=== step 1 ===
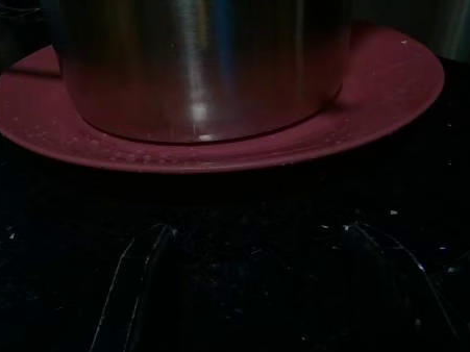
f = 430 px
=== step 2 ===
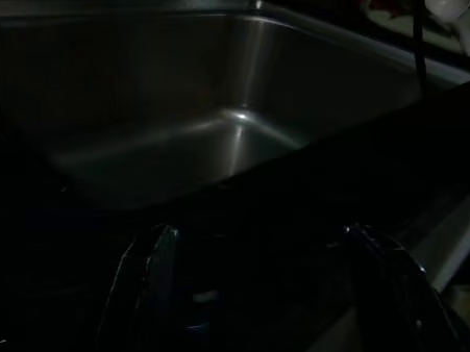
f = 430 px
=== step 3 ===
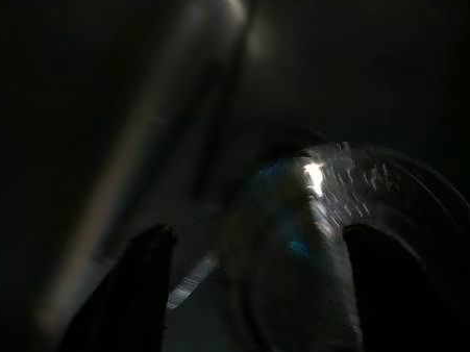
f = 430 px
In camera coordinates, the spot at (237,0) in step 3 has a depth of 43.1 centimetres.
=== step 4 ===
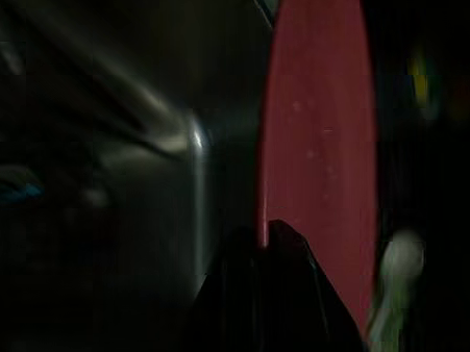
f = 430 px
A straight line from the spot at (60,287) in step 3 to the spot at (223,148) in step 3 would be 18.5 centimetres long.
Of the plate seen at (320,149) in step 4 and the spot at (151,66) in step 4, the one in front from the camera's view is the plate seen at (320,149) in step 4.
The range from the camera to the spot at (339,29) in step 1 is 19.8 centimetres.
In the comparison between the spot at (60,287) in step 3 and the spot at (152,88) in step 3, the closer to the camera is the spot at (60,287) in step 3.
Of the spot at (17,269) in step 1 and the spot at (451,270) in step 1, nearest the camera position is the spot at (451,270) in step 1.
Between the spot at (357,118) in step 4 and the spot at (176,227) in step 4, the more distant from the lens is the spot at (176,227) in step 4.
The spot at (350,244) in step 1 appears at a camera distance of 9.3 centimetres.
